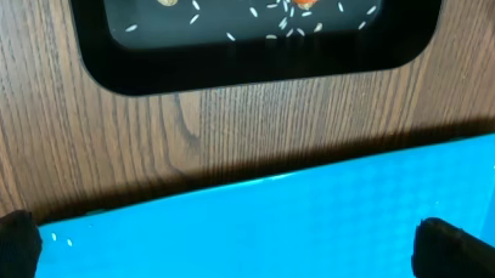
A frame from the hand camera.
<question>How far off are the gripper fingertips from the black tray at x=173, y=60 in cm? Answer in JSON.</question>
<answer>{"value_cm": 14.5}</answer>
